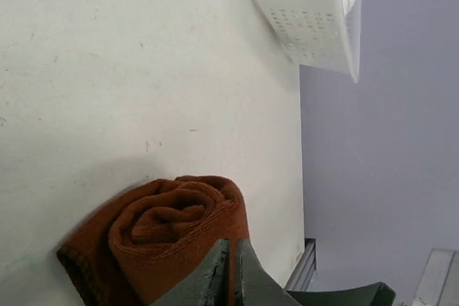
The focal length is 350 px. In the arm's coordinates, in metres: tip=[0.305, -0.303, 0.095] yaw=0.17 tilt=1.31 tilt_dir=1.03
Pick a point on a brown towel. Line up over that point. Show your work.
Brown towel: pixel (151, 235)
Where the gripper would land: (78, 230)
Gap right in the picture ≈ 0.020 m
Gap up in the picture ≈ -0.003 m
Picture right, in the arm's axes = (cos(yaw), sin(yaw)) = (cos(0.17), sin(0.17)) = (0.986, 0.169)
Picture up, in the arm's axes = (-sin(yaw), cos(yaw)) = (-0.169, 0.986)
Move = gap right × picture right + gap up × picture up = 0.020 × (0.986, 0.169) + (-0.003) × (-0.169, 0.986) = (0.020, 0.000) m
New position = tip + move = (0.305, -0.303) + (0.020, 0.000) = (0.325, -0.303) m
Length of the move = √(0.020² + 0.000²) = 0.02000 m
Lined up already (within 0.02 m)? 0.02000 ≥ 0.02, so no
